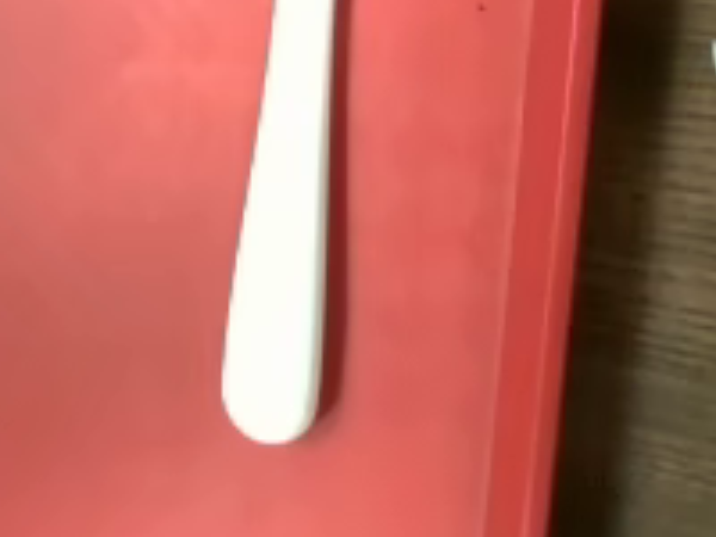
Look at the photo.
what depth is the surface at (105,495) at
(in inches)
Roughly 10.7 inches.
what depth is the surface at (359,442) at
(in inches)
Roughly 9.5 inches.
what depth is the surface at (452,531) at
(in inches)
Roughly 9.3 inches.
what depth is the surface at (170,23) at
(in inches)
Roughly 9.7 inches.
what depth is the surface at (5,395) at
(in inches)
Roughly 11.0 inches.
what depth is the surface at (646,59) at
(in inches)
Roughly 8.3 inches.
